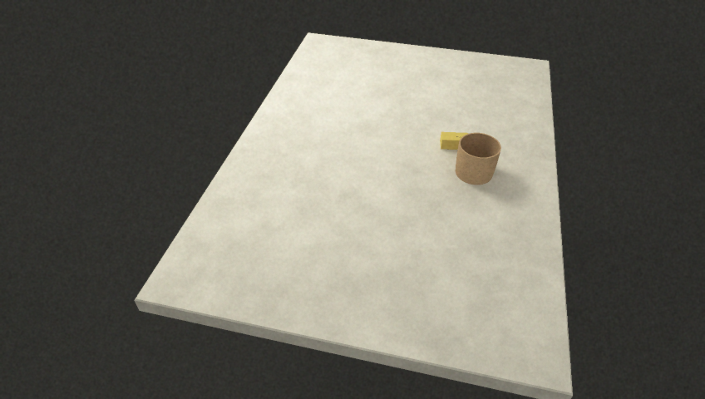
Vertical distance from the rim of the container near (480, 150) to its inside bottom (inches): 2
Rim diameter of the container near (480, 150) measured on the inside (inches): 3
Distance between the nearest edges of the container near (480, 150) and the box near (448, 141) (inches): 1
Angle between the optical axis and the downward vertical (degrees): 46
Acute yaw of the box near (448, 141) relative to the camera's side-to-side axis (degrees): 3
